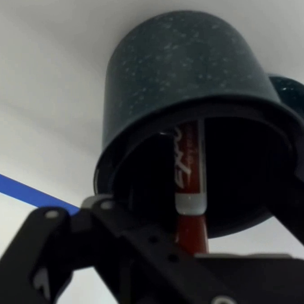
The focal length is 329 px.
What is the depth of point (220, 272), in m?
0.089
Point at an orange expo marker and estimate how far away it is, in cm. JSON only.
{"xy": [190, 185], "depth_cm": 15.3}
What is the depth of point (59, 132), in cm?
24.7
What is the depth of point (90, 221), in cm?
11.7
